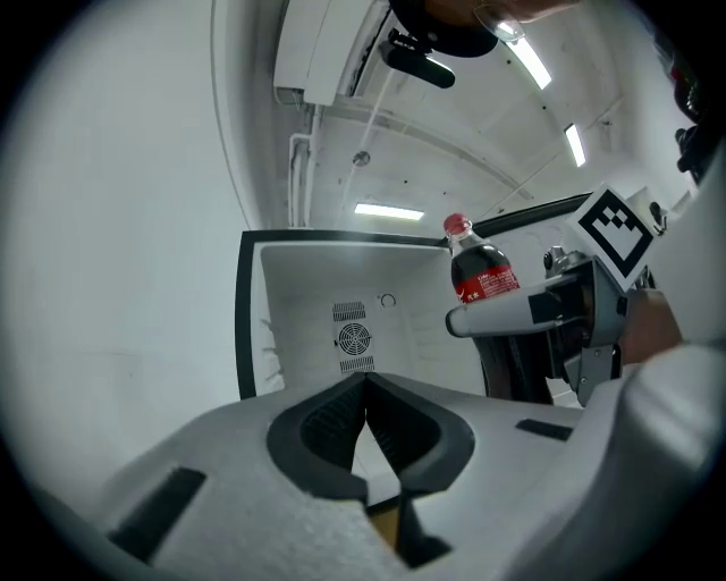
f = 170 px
I'd like to know which is nearer the camera: the spot at (287, 198) or the spot at (377, 137). spot at (377, 137)
Camera-to-bottle at (480, 271) range (cm)? Just the number. 13.7
How far does the spot at (498, 318) lie from the point of view of this shot (cm)? Just the number. 10.4
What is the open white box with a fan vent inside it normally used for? keeping food and drinks cold
Estimate the camera's range to the spot at (507, 245). Give it in cm. Just the number. 27.3
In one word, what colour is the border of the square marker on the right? black
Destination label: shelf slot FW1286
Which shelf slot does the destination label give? The label gives shelf slot FW1286.
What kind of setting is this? an indoor room with white walls
